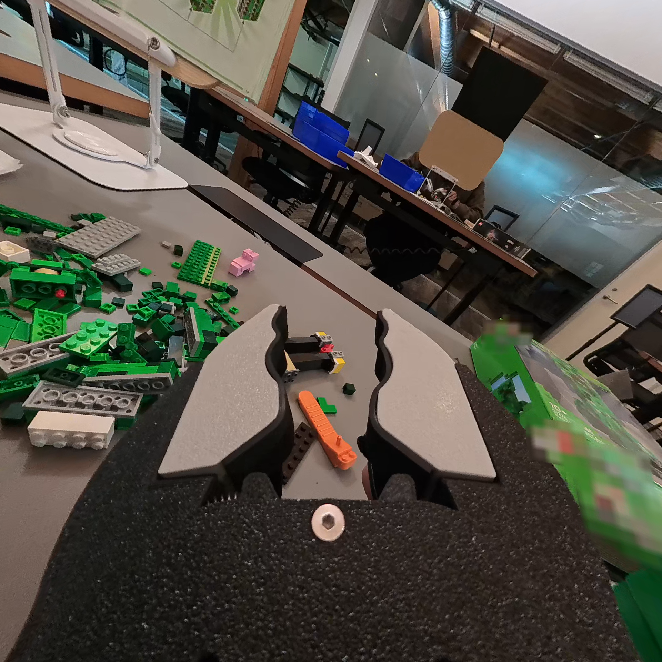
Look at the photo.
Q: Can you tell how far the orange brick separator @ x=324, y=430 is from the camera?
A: 227mm.
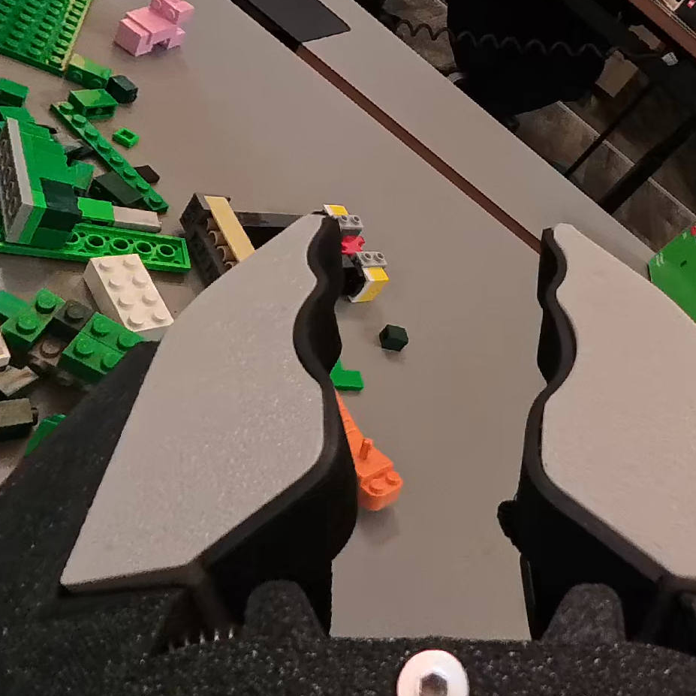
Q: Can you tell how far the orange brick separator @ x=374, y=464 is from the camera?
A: 221mm.
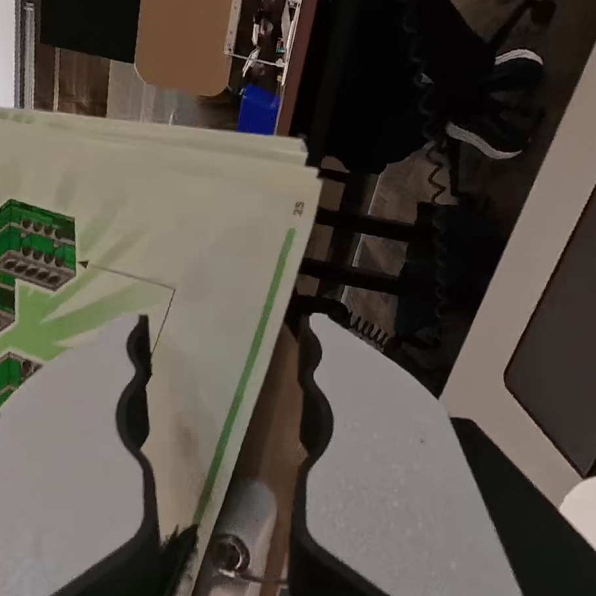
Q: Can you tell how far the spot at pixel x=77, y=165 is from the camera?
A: 170mm.
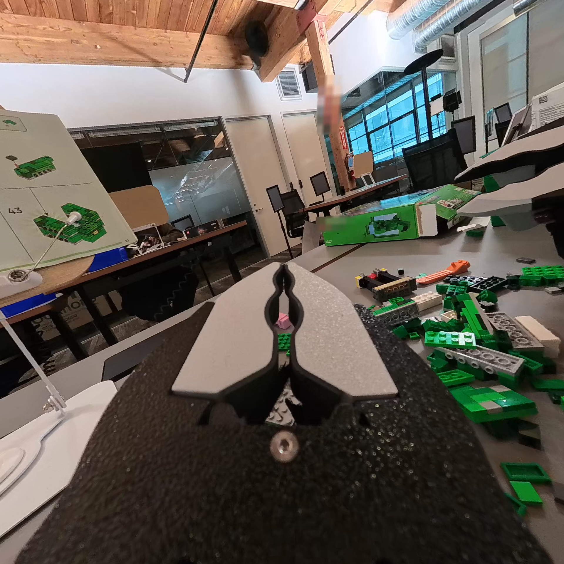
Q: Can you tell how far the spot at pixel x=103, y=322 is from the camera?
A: 1629mm.
